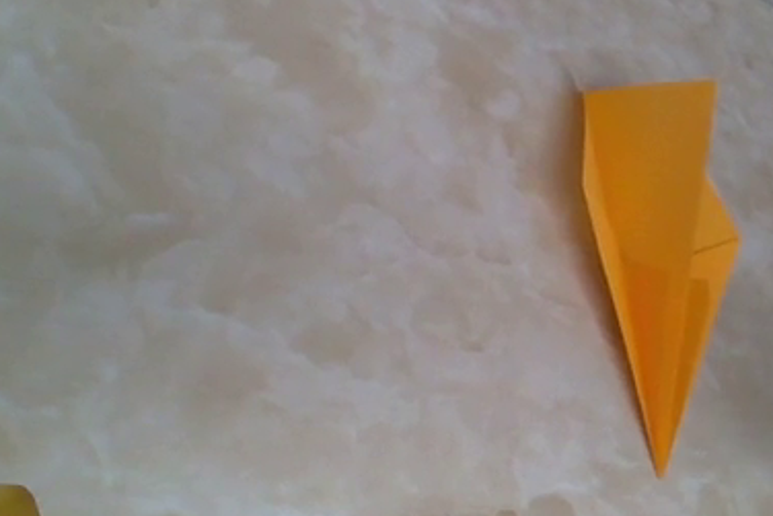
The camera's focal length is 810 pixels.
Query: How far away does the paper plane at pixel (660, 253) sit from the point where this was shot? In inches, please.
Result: Approximately 15.2 in.
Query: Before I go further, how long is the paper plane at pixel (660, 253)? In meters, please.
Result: around 0.160 m
